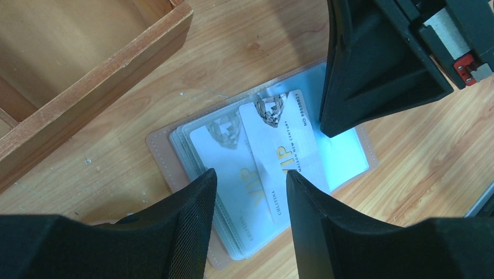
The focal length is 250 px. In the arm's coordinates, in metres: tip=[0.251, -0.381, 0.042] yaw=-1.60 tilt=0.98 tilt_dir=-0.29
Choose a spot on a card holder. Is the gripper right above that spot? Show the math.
Card holder: at (170, 142)
Going straight down, the gripper lands at: (241, 171)
Gap right in the image ~ -0.045 m
Gap up in the image ~ 0.019 m
Image right, in the arm's axes = (cos(yaw), sin(yaw)) = (cos(-1.60), sin(-1.60)) = (-0.029, -1.000)
Image up, in the arm's axes = (-sin(yaw), cos(yaw)) = (1.000, -0.029)
Move = gap right * image right + gap up * image up = -0.045 * (-0.029, -1.000) + 0.019 * (1.000, -0.029) = (0.020, 0.044) m
New position = tip + move = (0.251, -0.381) + (0.020, 0.044) = (0.271, -0.337) m
Distance to move = sqrt(0.020**2 + 0.044**2) = 0.048 m
Lined up (within 0.02 m)? 0.048 >= 0.02, so no
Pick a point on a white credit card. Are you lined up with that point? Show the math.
White credit card: at (275, 116)
Going straight down, the gripper lands at: (241, 171)
Gap right in the image ~ 0.024 m
Gap up in the image ~ 0.039 m
Image right, in the arm's axes = (cos(yaw), sin(yaw)) = (cos(-1.60), sin(-1.60)) = (-0.029, -1.000)
Image up, in the arm's axes = (-sin(yaw), cos(yaw)) = (1.000, -0.029)
Move = gap right * image right + gap up * image up = 0.024 * (-0.029, -1.000) + 0.039 * (1.000, -0.029) = (0.038, -0.025) m
New position = tip + move = (0.251, -0.381) + (0.038, -0.025) = (0.289, -0.406) m
Distance to move = sqrt(0.038**2 + (-0.025)**2) = 0.045 m
Lined up (within 0.02 m)? 0.045 >= 0.02, so no
